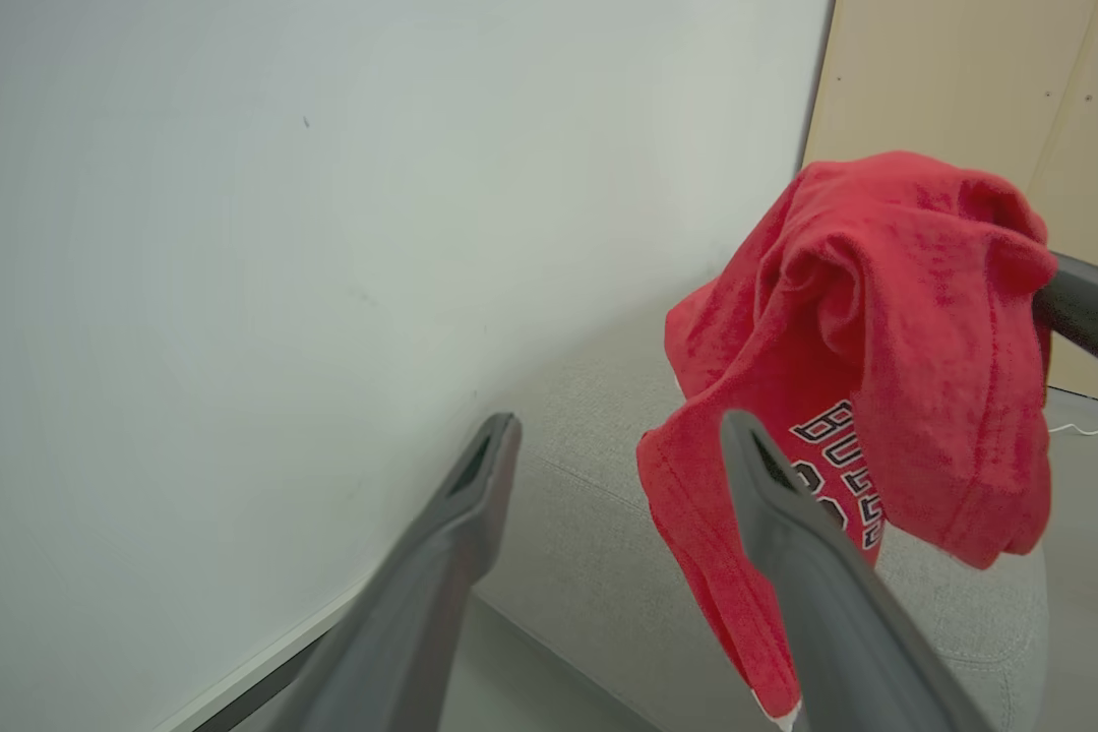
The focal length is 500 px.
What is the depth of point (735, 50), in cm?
100.2
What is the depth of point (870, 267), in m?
0.144
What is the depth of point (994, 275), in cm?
15.6
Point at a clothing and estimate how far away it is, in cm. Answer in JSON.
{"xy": [871, 337], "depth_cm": 15.0}
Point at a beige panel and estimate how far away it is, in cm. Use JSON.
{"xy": [975, 81], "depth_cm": 106.1}
